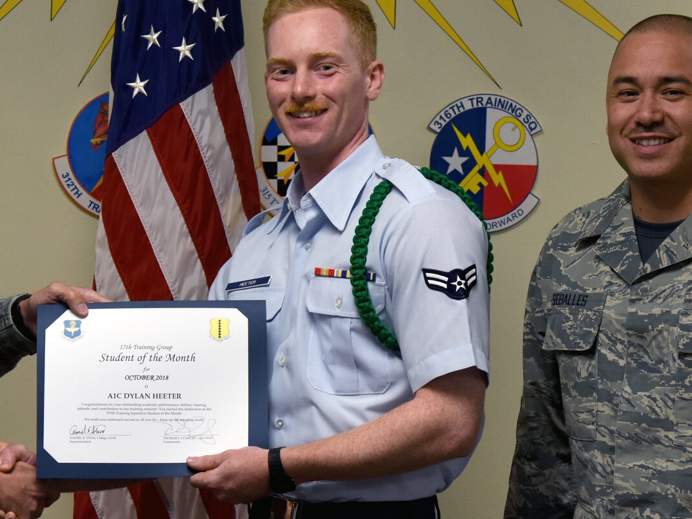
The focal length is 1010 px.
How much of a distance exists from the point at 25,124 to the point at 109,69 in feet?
0.93

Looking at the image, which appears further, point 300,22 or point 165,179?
point 165,179

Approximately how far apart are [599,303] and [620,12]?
1.28 metres

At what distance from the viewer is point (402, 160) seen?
1867 mm

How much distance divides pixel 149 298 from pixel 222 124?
48cm

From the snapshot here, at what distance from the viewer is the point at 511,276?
2.83 metres

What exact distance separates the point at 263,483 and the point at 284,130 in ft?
2.04

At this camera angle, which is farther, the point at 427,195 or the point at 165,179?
the point at 165,179

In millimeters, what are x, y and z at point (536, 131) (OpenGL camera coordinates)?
(528, 356, -2807)

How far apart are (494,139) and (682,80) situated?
1.07 m

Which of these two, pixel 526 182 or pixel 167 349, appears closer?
pixel 167 349

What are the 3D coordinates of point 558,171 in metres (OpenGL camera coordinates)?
(0.59, 0.24, -2.81)

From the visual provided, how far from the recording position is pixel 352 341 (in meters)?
1.73

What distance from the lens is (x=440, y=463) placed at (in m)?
1.71

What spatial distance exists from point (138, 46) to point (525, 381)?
1293mm

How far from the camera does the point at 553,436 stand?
1936 millimetres

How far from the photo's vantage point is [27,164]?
2.83 metres

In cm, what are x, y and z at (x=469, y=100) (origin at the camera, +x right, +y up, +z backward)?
(34, 44, -281)

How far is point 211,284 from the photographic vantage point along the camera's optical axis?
2.33 metres

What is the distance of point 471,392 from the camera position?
1.68 metres

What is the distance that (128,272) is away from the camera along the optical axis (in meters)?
2.48
